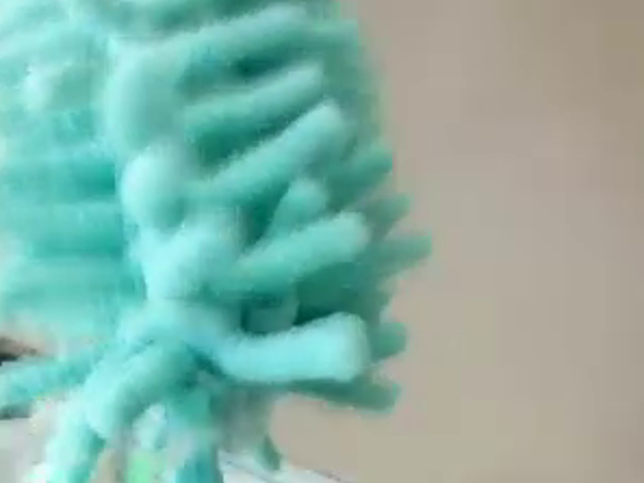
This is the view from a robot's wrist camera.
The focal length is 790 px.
The distance between the lens and pixel (61, 161) is 11.4 centimetres.
Checking pixel (35, 193) against pixel (436, 92), the farther from the camera turns out to be pixel (436, 92).
The distance from the camera to pixel (263, 94) comes out to 11.3 centimetres.
Pixel (504, 291) appears at a camera distance of 50.4 centimetres.
Pixel (486, 107) lies at roughly 53.3 centimetres from the camera.
Going straight from pixel (486, 107) to pixel (504, 291) covers 12.6 centimetres.
